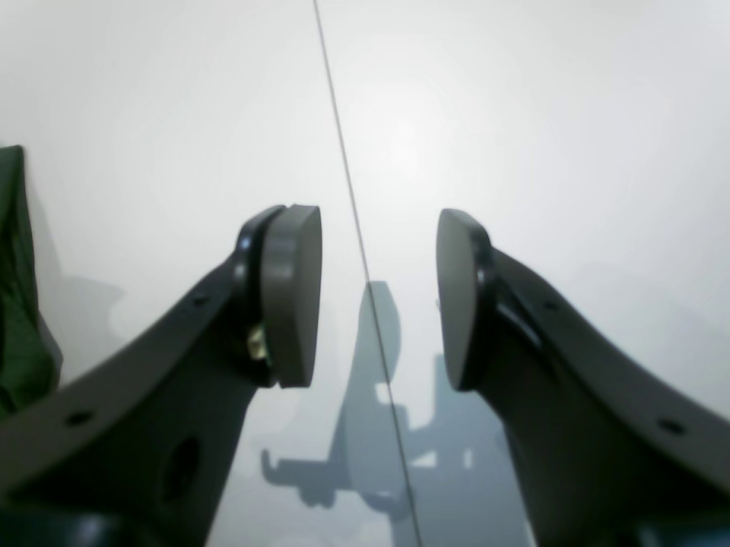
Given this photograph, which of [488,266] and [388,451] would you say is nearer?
[488,266]

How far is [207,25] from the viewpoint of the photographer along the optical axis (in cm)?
20.6

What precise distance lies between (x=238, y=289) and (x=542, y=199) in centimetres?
15.0

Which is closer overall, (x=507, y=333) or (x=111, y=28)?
(x=507, y=333)

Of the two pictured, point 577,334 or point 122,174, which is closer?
point 577,334

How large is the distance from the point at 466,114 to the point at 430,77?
0.024 meters

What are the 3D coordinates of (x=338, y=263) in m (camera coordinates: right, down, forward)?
(-0.012, -0.005, 0.200)

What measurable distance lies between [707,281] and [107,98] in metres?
0.299

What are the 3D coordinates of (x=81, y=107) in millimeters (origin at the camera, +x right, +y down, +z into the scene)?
(-147, -87, 219)

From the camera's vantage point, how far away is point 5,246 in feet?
0.707

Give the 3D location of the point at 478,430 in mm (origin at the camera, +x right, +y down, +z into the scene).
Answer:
(53, 73, 193)

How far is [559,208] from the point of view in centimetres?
18.4

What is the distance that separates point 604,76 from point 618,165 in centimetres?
4.0

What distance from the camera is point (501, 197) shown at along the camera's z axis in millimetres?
188

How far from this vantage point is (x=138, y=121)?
214 millimetres

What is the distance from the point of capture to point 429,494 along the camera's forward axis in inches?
7.80

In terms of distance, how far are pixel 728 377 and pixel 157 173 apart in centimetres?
28.3

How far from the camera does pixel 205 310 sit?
80 mm

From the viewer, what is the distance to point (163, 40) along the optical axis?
8.28 inches

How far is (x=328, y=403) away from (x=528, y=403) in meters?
0.144

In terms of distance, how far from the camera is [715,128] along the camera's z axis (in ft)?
0.569
